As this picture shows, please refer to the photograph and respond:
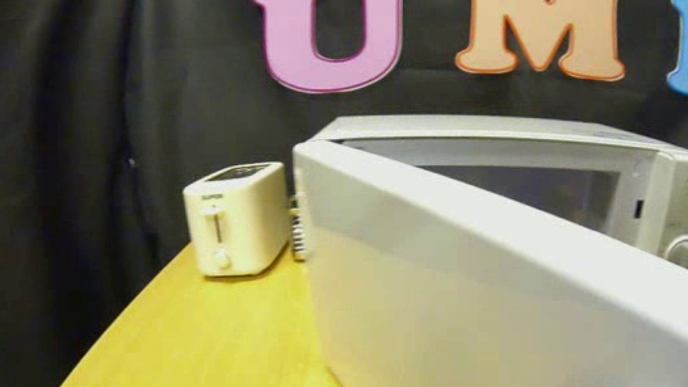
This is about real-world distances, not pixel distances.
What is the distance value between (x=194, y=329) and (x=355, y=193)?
1.156ft

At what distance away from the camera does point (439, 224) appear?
163 mm

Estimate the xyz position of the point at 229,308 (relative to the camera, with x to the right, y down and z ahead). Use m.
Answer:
(-0.154, 0.161, 0.514)

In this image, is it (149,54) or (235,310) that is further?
(149,54)

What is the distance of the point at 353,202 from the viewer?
0.23m

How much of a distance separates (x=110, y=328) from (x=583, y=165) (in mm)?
594

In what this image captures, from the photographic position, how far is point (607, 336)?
0.306 ft

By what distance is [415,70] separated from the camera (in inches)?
29.48

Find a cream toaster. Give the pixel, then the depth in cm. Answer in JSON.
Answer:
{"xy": [236, 218], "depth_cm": 58.8}

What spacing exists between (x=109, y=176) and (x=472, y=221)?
0.81m

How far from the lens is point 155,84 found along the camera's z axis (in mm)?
800

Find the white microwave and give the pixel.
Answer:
[594,175]

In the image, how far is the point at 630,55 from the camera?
0.66 meters

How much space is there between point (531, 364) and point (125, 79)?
0.93 metres

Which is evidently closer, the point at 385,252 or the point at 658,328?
the point at 658,328

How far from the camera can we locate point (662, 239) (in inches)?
12.65

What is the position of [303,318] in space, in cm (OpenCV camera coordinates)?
(-5.1, 16.5, 47.8)

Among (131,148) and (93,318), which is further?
(131,148)

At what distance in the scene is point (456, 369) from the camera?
0.16m
